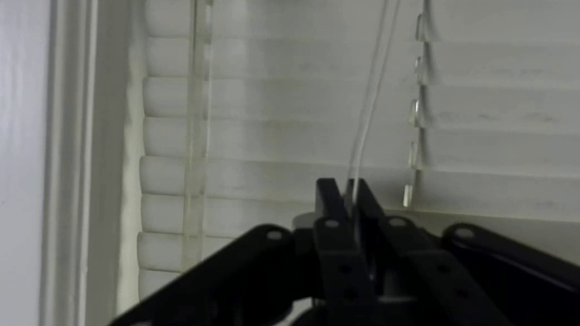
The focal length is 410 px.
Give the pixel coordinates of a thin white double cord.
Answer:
(373,99)

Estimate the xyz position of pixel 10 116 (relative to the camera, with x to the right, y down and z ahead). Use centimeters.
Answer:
(-12.8, -2.1, 18.1)

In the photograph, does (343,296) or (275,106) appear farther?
(275,106)

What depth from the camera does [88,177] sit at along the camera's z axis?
18.4 cm

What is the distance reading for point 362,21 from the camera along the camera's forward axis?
0.617ft

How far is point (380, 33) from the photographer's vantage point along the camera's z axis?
18.8 cm

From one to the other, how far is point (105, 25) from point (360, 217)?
0.465 feet

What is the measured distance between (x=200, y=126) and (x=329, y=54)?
70mm

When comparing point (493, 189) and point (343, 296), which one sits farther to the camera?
point (493, 189)

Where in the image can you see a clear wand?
[197, 94]

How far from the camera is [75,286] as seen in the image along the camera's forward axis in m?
0.188

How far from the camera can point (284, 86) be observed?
19.2cm

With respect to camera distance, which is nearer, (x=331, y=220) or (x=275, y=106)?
(x=331, y=220)

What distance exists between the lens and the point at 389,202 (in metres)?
0.193

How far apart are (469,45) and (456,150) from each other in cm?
4.7

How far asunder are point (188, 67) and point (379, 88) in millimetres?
91

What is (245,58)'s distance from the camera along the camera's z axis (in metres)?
0.193

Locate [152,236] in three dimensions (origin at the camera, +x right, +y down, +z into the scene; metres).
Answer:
(-0.069, 0.037, 0.202)

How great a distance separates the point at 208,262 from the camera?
107 millimetres
